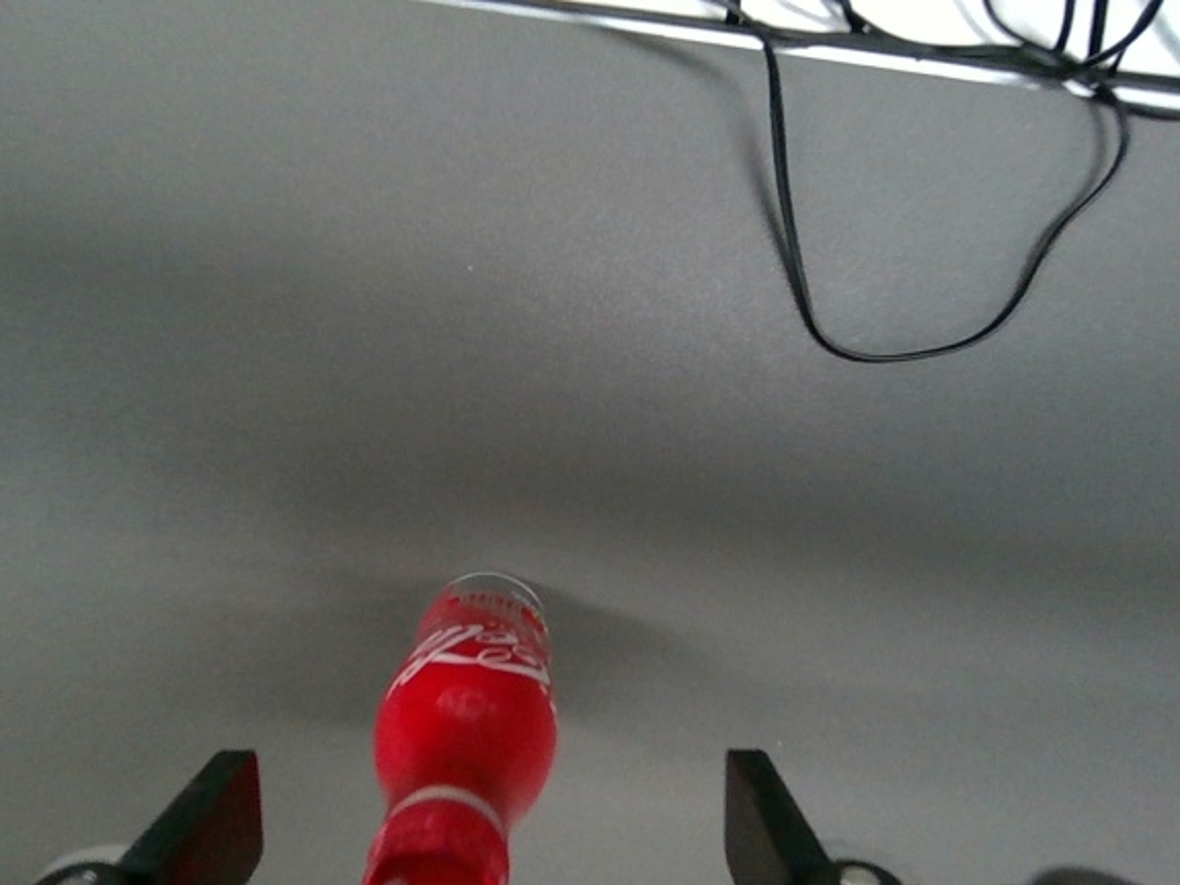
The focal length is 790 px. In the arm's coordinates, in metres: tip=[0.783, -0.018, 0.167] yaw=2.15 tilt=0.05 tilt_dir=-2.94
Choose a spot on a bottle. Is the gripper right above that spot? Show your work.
Bottle: pixel (466, 717)
Going straight down, the gripper lands at: (493, 674)
Offset right in the picture ≈ -0.006 m
Offset up in the picture ≈ -0.006 m
Picture right, in the arm's axes = (cos(yaw), sin(yaw)) = (cos(2.15), sin(2.15)) = (-0.547, 0.837)
Picture up, in the arm's axes = (-sin(yaw), cos(yaw)) = (-0.837, -0.547)
Move = offset right · picture right + offset up · picture up = -0.006 · (-0.547, 0.837) + (-0.006) · (-0.837, -0.547) = (0.008, -0.002) m
New position = tip + move = (0.783, -0.018) + (0.008, -0.002) = (0.791, -0.020) m
Length of the move = √(0.008² + (-0.002)²) = 0.008 m
Lined up (within 0.02 m)? 0.008 < 0.02, so yes
